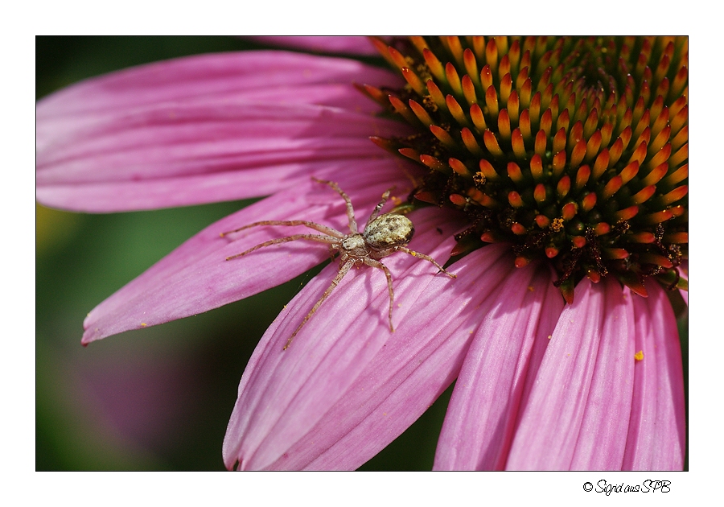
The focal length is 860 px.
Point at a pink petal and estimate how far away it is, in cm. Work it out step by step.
Pixel: (201, 154)
Opposite edges: (37, 177), (397, 129)
Apparent size = sqrt((397 - 37)^2 + (177 - 129)^2) = 363 px
Real size ≈ 3.1 cm
Depth = focal length * real size / apparent size = 860 * 3.1 / 363 = 7.3 cm
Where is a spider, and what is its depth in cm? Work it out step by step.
Pixel: (351, 244)
Opposite edges: (221, 236), (454, 274)
Apparent size = sqrt((454 - 221)^2 + (274 - 236)^2) = 236 px
Real size ≈ 1.8 cm
Depth = focal length * real size / apparent size = 860 * 1.8 / 236 = 6.6 cm
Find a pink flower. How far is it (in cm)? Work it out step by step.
Pixel: (351, 344)
Opposite edges: (47, 97), (679, 464)
Apparent size = sqrt((679 - 47)^2 + (464 - 97)^2) = 731 px
Real size ≈ 5.4 cm
Depth = focal length * real size / apparent size = 860 * 5.4 / 731 = 6.4 cm
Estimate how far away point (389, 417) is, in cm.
6.1
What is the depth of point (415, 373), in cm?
6.1
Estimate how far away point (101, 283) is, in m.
0.076
